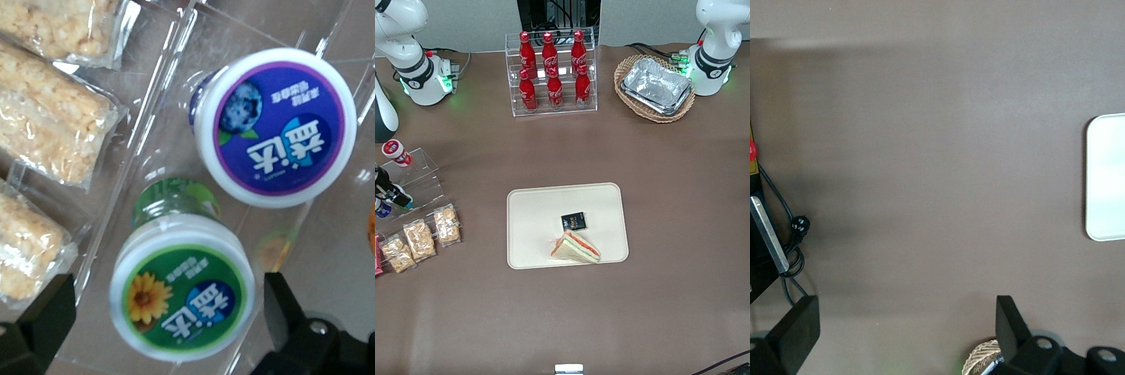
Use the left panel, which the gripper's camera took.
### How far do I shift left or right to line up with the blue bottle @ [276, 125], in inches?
Looks like 1.4 in right.

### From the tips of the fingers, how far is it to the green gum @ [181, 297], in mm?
approx 31 mm

